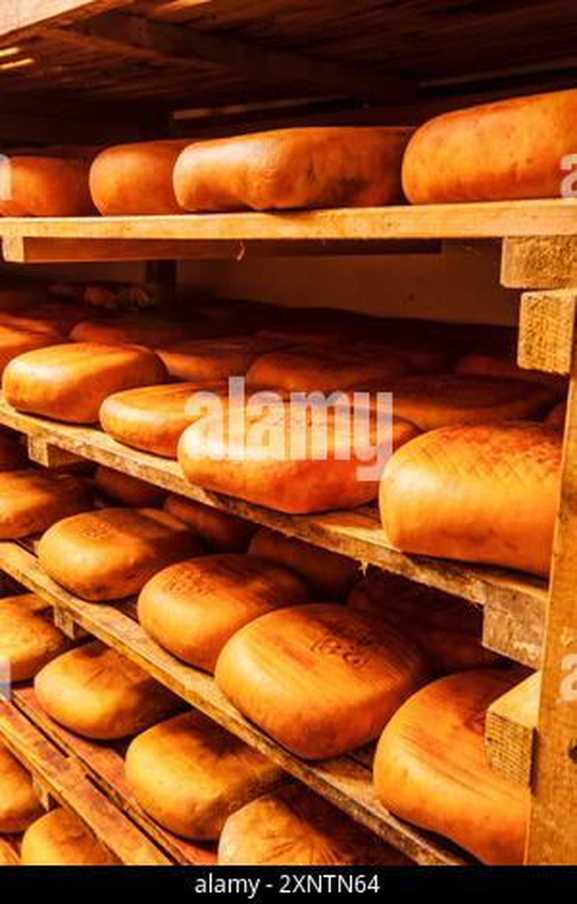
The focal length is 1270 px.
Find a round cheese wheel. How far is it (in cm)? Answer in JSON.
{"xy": [293, 170], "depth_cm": 175.9}
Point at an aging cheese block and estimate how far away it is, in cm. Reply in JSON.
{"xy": [291, 458], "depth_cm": 179.1}
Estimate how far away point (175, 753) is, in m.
2.217
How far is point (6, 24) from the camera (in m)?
2.098
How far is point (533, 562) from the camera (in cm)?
153.8
